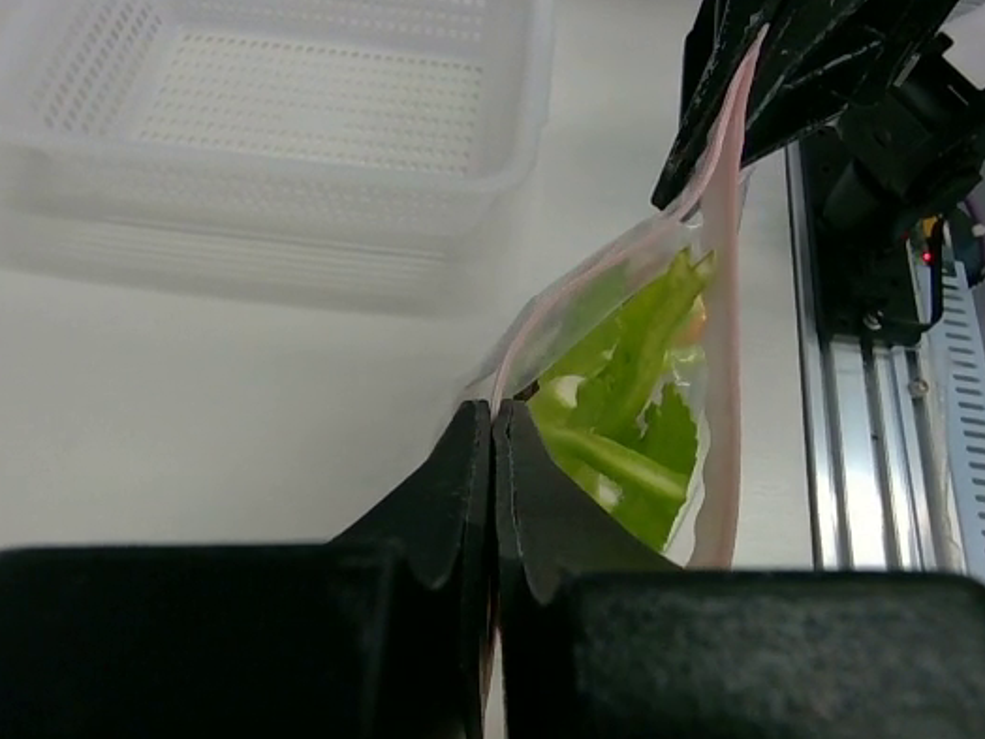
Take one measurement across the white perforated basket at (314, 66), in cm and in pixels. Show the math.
Actual size ≈ 35.3 cm
Edge pixels: (7, 30), (547, 95)
Size in pixels = √((547 - 7)² + (95 - 30)²) = 544 px
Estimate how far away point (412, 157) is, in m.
0.57
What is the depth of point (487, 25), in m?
0.60
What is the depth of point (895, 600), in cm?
3.2
